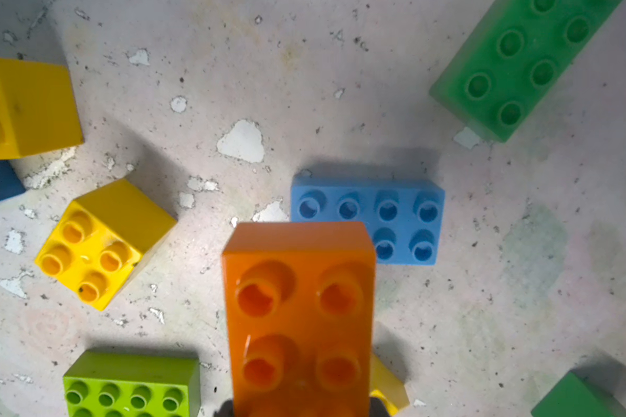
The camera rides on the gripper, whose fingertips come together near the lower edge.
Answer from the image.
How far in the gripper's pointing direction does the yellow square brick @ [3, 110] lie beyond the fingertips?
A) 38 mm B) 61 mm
B)

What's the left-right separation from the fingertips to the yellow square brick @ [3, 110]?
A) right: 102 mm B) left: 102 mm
B)

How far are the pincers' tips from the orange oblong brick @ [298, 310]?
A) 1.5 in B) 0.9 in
A)

